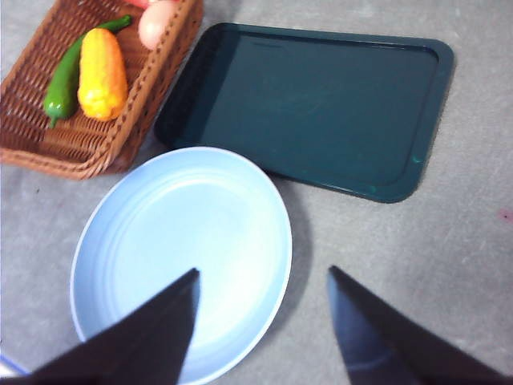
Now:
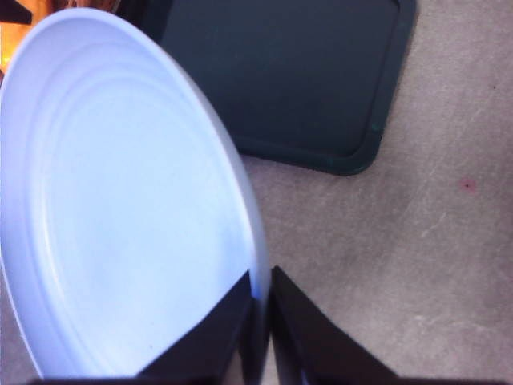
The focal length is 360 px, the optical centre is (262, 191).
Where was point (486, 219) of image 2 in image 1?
out of view
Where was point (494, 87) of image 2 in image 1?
out of view
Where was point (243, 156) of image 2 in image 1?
[291, 183]
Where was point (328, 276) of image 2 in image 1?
hidden
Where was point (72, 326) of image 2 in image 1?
hidden
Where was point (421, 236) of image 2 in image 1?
[461, 262]
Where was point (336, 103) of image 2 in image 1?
[379, 138]
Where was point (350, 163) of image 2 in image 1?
[392, 191]
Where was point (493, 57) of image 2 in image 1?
out of view
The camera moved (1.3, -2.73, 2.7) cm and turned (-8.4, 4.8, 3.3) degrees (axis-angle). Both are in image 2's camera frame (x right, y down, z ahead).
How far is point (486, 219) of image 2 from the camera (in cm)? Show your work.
Same point in image 1: out of view, so can't triangulate
Depth ≈ 24.3 cm
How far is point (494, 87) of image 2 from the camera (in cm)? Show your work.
Same point in image 1: out of view, so can't triangulate
Depth ≈ 26.4 cm
